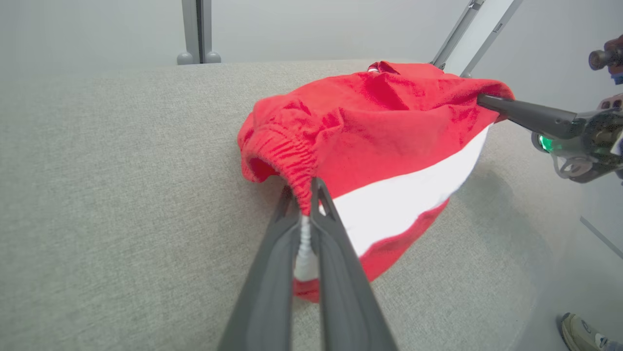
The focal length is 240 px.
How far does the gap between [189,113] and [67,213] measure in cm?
14.6

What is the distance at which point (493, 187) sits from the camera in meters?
0.325

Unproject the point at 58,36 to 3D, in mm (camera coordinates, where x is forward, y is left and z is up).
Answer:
(464, 523, 272)

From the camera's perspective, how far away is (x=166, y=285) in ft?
0.521

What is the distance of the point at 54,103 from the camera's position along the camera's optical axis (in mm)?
247

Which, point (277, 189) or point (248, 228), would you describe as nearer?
point (248, 228)

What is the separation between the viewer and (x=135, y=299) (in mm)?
150

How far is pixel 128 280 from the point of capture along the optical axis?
0.509ft

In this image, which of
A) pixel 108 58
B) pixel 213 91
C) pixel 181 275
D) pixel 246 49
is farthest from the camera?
pixel 246 49

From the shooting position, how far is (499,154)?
0.385 m

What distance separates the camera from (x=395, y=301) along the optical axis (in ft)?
0.640

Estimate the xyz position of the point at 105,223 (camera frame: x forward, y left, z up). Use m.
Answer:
(0.174, 0.154, -0.041)

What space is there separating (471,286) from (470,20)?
1218 mm

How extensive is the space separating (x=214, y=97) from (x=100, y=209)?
17.9cm

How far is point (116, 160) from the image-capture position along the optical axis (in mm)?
212

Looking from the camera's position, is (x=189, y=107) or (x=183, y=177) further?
(x=189, y=107)

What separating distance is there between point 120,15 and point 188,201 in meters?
0.555

